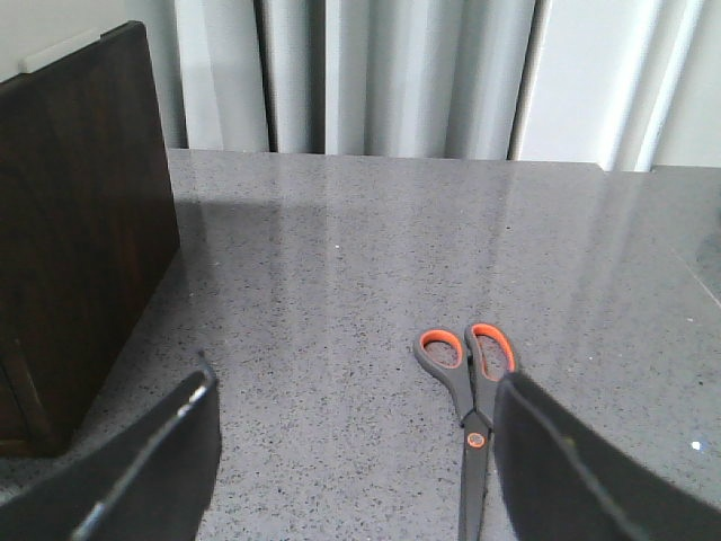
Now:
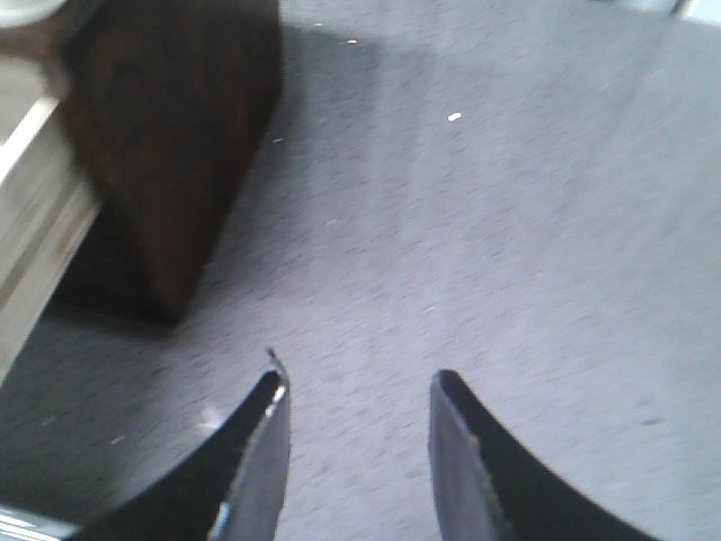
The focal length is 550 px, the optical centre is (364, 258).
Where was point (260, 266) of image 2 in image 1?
[153, 388]
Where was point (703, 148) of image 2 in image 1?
[552, 242]
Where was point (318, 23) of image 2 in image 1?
[211, 197]
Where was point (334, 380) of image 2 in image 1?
[231, 480]
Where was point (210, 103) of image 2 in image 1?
[91, 229]
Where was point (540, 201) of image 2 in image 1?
[420, 297]
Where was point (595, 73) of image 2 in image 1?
[453, 204]
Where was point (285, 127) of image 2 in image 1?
[180, 274]
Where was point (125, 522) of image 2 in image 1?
on the gripper
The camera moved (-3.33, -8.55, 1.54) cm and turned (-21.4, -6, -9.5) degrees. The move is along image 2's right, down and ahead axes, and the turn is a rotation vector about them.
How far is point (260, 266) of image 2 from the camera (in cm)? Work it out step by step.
Match in image 1: (153, 388)
Lens distortion: small
With the camera's turn undone = (153, 388) rotated by (21.4, 6, 9.5) degrees = (217, 149)
Disparity in y = 149 − 266 = -117 px
Pixels from centre = 149 − 258 = -109 px
Depth = (focal length × move down − pixels from centre × move ahead) / disparity = (550 × (-8.55) − (-109) × 1.54) / (-117) = (-4702.5 − (-167.86)) / (-117) = -4534.64 / (-117) = 38.8 cm
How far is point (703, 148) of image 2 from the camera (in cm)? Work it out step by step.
Match in image 1: (552, 242)
Lens distortion: small
With the camera's turn undone = (552, 242) rotated by (21.4, 6, 9.5) degrees = (655, 61)
Disparity in y = 61 − 148 = -87 px
Pixels from centre = 61 − 258 = -197 px
Depth = (focal length × move down − pixels from centre × move ahead) / disparity = (550 × (-8.55) − (-197) × 1.54) / (-87) = (-4702.5 − (-303.38)) / (-87) = -4399.12 / (-87) = 50.6 cm
